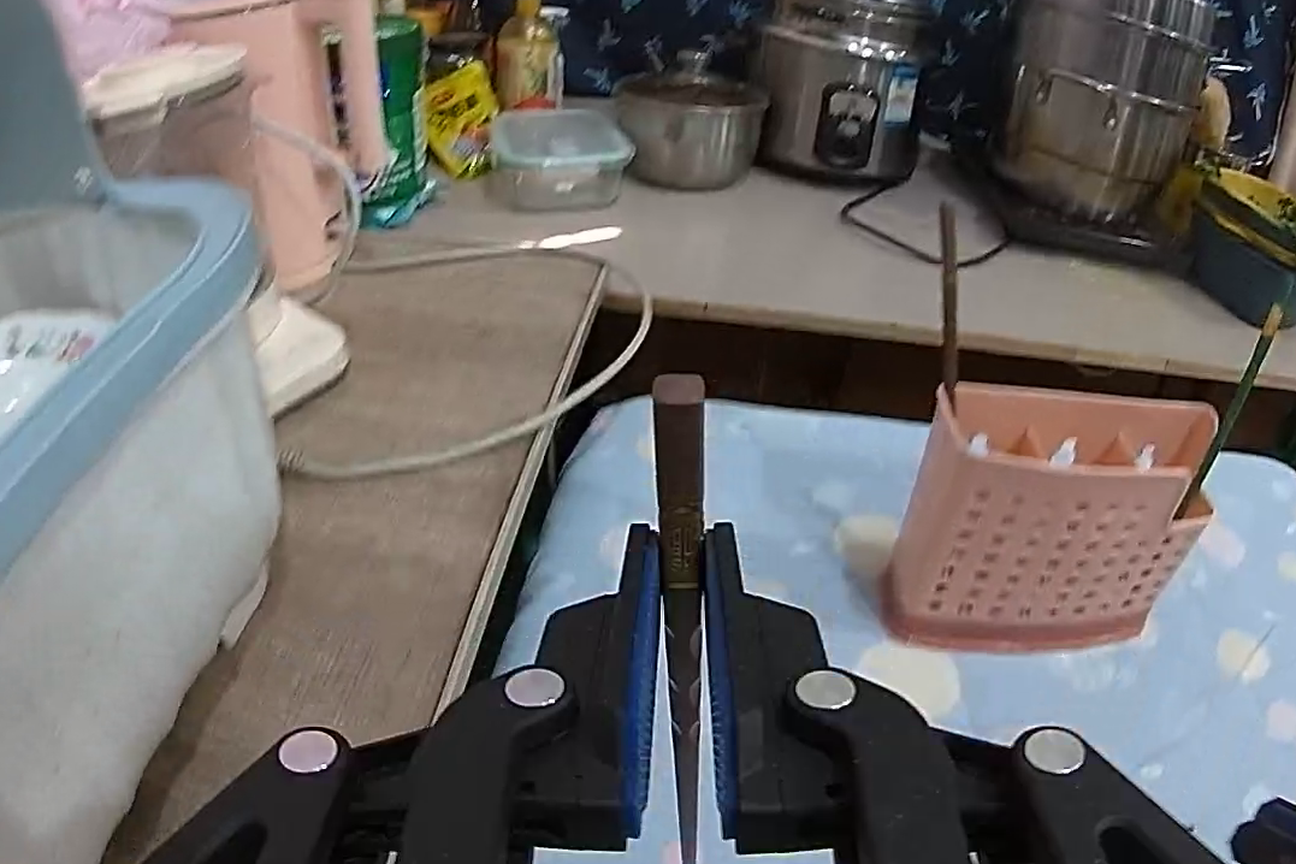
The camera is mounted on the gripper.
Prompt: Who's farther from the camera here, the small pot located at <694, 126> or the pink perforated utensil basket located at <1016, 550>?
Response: The small pot is the farther one.

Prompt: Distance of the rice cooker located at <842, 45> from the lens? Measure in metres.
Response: It's roughly 0.81 m from the lens.

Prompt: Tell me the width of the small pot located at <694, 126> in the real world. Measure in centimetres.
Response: I'd say 18 cm.

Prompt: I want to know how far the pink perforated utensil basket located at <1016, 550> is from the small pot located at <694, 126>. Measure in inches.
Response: That's roughly 24 in.

